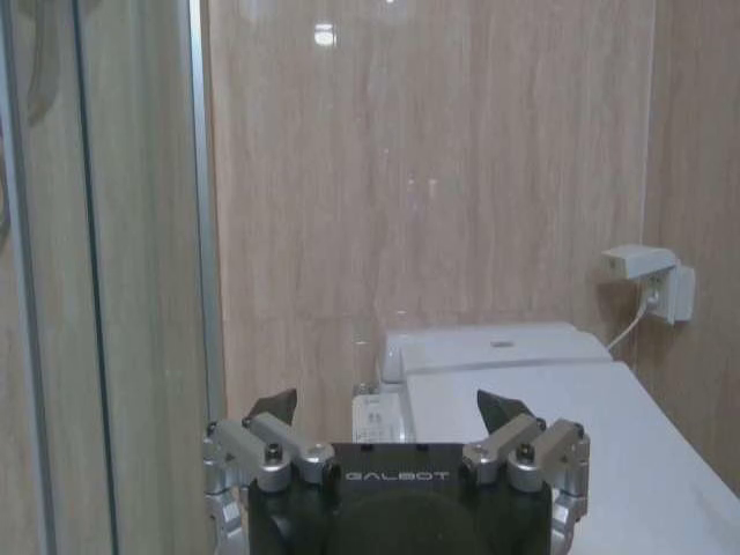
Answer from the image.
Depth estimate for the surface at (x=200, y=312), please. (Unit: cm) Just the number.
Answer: 85.8
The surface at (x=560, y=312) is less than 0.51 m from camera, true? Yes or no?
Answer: No.
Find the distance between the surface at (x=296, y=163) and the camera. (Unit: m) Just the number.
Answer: 0.895
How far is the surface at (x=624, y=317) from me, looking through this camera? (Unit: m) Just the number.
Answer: 0.985
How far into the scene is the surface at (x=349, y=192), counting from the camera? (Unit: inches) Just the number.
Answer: 35.7
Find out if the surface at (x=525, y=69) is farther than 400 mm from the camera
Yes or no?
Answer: Yes.
